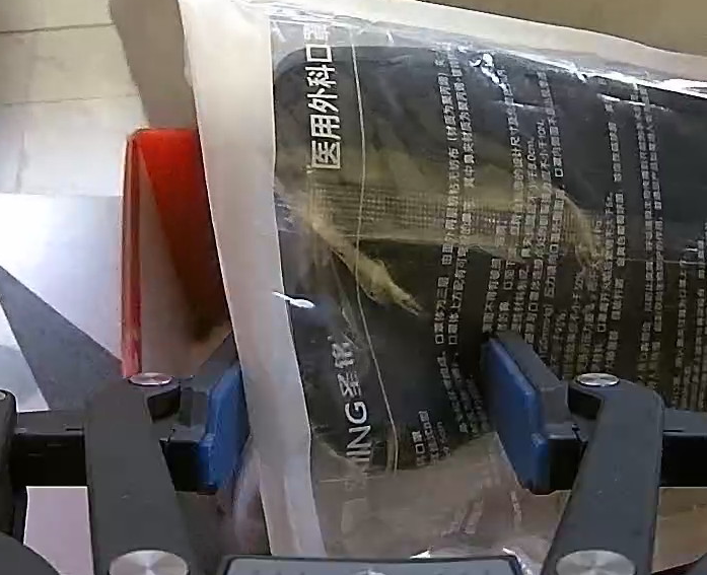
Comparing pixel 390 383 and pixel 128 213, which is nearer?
pixel 390 383

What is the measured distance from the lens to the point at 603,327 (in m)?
0.167

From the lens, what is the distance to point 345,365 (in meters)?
0.148

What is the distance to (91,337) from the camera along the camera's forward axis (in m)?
0.374

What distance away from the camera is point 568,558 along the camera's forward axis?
0.066m

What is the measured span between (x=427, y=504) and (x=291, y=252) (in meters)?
0.060

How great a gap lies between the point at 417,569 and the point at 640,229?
126 millimetres

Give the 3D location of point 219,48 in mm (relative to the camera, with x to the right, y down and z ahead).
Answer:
(-26, -46, 140)

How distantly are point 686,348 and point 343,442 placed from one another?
90 mm

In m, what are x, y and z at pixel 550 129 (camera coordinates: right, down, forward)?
(0.043, -0.034, 0.160)

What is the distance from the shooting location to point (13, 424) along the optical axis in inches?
3.65

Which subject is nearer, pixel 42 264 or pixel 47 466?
pixel 47 466

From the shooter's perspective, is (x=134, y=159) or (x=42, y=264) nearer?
(x=134, y=159)

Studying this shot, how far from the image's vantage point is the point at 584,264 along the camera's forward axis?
163 mm

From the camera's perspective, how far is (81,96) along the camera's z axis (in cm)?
139.9

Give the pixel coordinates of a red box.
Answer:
(163, 255)

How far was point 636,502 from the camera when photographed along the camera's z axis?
0.241 feet

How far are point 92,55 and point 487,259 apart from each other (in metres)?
1.528
